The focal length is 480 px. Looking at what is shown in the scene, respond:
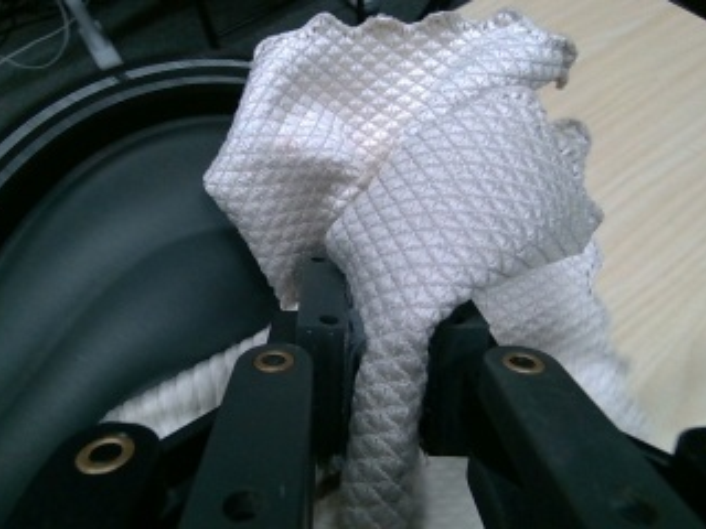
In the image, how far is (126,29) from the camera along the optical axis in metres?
1.494

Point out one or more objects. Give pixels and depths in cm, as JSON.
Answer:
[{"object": "cloth", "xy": [437, 166], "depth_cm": 9.0}]

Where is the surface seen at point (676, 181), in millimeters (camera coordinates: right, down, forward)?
(233, -60, 355)

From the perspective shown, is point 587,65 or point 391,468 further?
point 587,65

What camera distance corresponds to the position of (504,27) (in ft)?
0.352

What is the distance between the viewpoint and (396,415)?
0.082 metres

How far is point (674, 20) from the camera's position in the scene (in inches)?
17.06

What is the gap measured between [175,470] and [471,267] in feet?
0.186

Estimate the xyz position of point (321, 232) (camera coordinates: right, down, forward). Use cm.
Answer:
(-0.8, -0.8, 11.5)

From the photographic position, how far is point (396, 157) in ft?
0.305

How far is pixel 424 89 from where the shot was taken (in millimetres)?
107

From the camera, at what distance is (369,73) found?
10.7 centimetres

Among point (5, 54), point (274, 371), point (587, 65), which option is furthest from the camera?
point (5, 54)

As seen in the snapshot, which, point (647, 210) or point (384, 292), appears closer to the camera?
point (384, 292)

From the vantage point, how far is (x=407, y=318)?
0.272ft

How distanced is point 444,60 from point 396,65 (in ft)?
0.035

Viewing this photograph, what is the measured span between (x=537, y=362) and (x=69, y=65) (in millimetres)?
1756

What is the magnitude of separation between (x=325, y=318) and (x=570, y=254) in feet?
0.167
